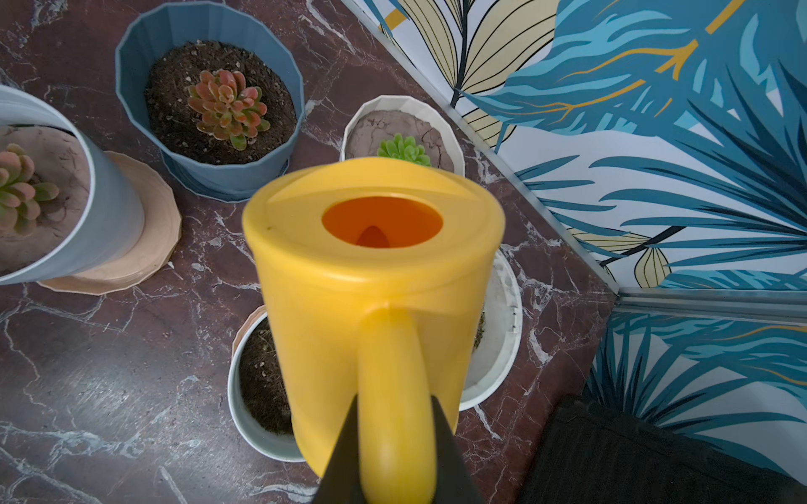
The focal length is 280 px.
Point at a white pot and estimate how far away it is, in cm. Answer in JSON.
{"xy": [388, 102], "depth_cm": 29.6}
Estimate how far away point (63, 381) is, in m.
0.276
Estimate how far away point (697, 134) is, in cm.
33.5
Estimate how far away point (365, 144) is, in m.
0.294
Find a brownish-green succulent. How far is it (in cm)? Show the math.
Location: (228, 103)
Edges: (205, 132), (247, 87)
Span in pixels = √((247 - 205)² + (132 - 87)²) = 62 px
Real span ≈ 5.4 cm
Distance from the camera = focal length · real span / span in pixels = 280 · 5.4 / 62 = 24.4 cm
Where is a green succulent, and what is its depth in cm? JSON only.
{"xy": [402, 148], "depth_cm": 29.0}
